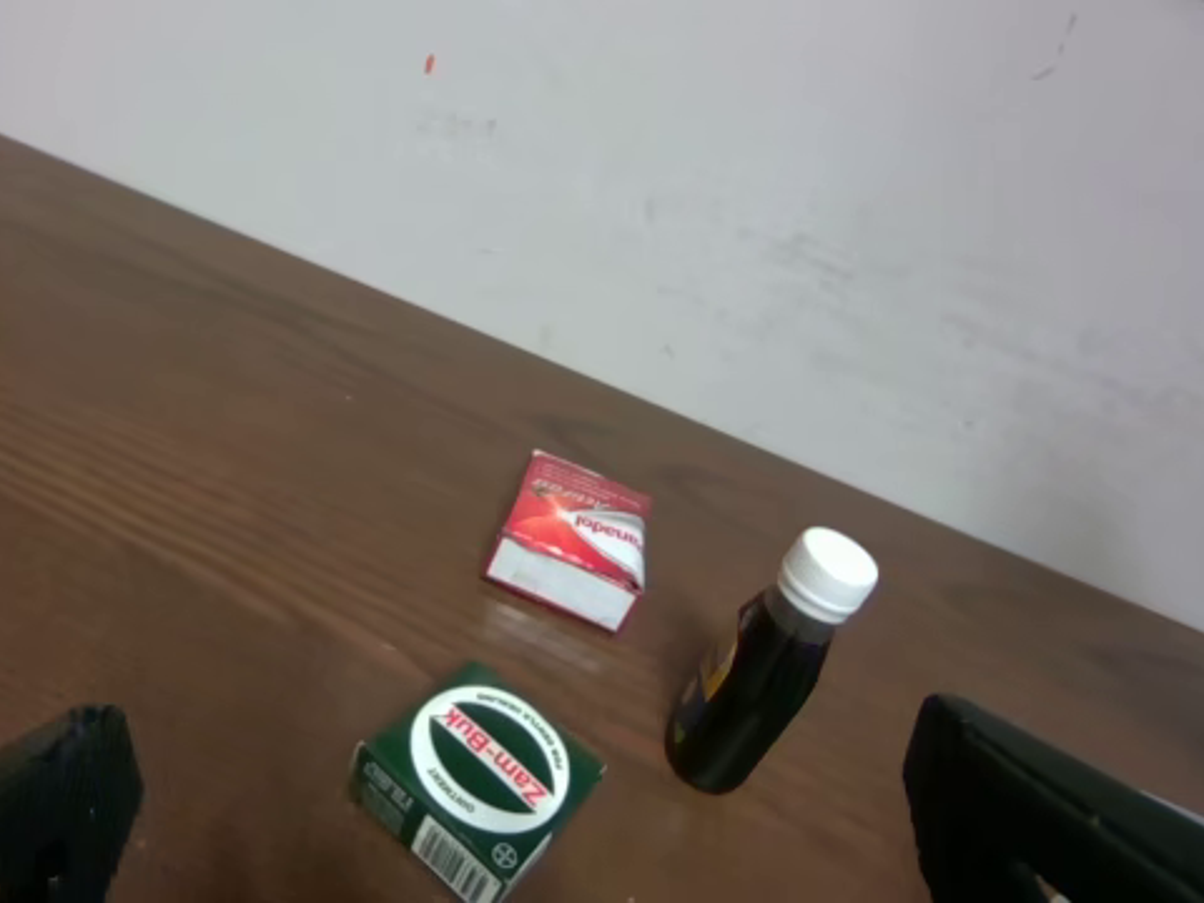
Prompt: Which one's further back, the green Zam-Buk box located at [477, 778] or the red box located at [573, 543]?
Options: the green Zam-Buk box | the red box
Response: the red box

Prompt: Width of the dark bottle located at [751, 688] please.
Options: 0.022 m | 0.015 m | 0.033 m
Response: 0.033 m

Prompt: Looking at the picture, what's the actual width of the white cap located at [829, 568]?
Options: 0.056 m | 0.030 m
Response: 0.030 m

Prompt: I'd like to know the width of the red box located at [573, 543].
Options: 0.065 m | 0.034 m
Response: 0.065 m

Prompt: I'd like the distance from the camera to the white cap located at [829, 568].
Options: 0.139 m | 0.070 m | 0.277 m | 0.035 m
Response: 0.277 m

